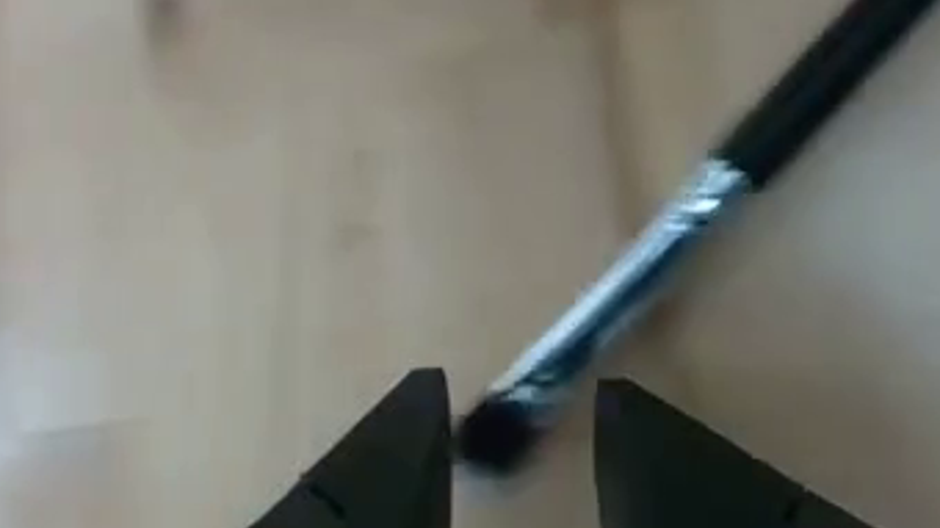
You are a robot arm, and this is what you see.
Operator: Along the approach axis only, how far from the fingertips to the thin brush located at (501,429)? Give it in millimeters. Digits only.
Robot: 8
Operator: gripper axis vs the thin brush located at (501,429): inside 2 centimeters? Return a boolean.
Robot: true
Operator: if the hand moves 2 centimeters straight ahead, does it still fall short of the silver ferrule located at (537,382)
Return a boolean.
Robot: false
